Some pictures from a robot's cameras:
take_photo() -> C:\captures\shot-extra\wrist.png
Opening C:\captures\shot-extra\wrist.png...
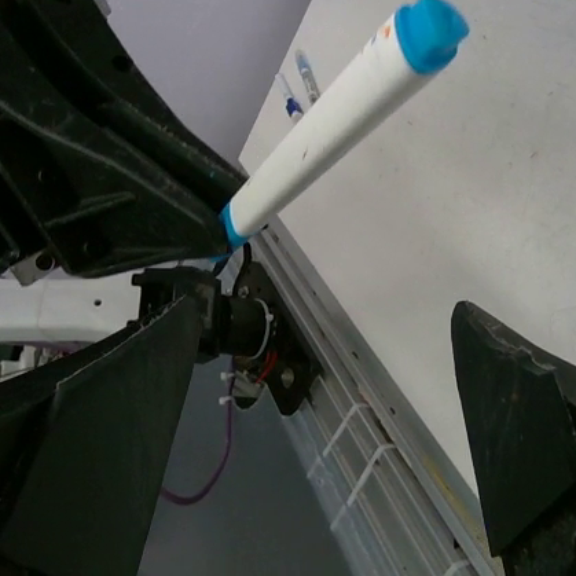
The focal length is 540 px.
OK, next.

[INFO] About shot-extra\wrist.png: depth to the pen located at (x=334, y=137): 11.1cm
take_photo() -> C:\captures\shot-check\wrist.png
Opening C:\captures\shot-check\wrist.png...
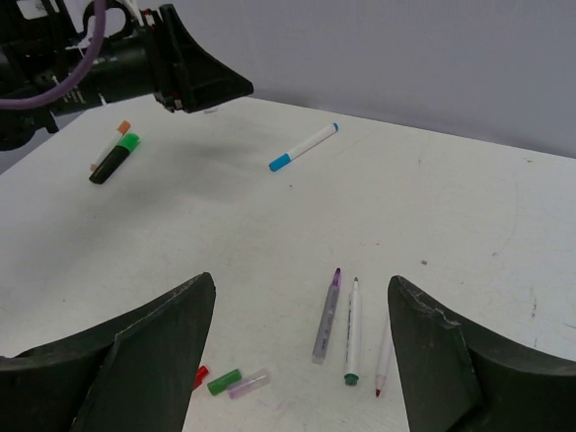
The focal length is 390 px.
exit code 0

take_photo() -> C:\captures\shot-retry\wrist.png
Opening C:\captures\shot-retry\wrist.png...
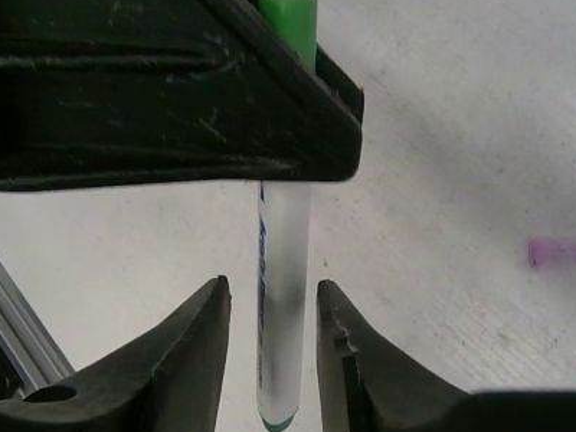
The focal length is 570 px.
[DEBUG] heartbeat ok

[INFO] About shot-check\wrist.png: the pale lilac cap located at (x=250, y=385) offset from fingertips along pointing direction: 4.1cm
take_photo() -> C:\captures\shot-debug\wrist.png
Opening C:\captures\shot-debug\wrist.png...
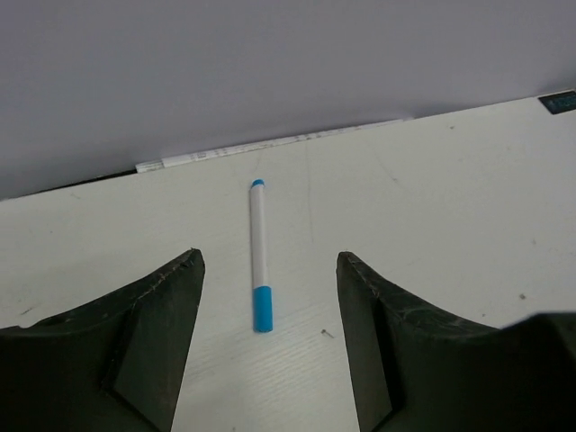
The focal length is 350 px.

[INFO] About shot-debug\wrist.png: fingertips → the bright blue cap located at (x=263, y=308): 11.2cm
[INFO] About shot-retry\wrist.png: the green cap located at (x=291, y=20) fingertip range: 6.9cm
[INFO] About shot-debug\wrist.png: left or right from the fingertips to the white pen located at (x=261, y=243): left
